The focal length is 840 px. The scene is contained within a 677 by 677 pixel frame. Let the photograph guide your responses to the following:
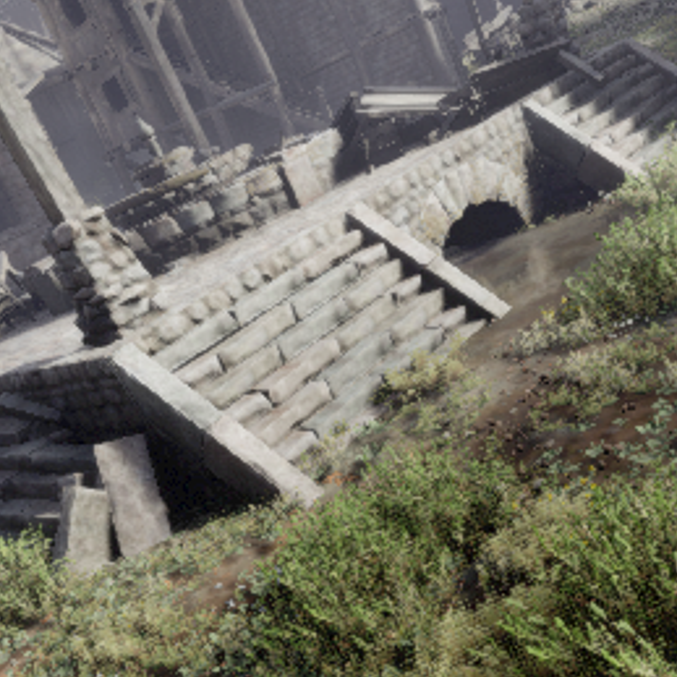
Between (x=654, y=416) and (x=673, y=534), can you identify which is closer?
(x=673, y=534)

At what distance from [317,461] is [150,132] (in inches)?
385

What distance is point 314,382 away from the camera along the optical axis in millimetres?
8743

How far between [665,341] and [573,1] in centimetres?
3871

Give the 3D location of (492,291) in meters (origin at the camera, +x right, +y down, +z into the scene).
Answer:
(2.02, -0.54, 10.98)

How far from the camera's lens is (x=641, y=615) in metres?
3.55

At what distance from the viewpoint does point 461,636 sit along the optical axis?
437 cm

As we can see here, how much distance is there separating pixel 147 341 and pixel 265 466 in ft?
6.08

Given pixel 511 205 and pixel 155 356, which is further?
pixel 511 205

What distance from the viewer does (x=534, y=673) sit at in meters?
3.83

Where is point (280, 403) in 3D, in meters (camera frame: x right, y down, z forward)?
(-0.55, 0.71, 8.58)

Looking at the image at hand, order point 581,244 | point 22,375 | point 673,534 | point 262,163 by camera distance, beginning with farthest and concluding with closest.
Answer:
point 262,163 → point 581,244 → point 22,375 → point 673,534

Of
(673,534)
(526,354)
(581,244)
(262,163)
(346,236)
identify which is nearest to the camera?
(673,534)

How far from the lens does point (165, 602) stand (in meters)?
6.60

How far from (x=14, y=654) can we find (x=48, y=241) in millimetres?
4232

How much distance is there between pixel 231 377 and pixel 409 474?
8.36 ft

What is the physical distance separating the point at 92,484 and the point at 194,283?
3501mm

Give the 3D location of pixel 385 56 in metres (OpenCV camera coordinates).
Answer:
(1.87, -9.48, 32.25)

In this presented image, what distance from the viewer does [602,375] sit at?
22.6ft

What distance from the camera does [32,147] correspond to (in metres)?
9.04

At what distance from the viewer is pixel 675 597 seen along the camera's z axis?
3.62 m

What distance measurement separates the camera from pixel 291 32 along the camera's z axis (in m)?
33.1

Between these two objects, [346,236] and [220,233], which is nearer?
[346,236]
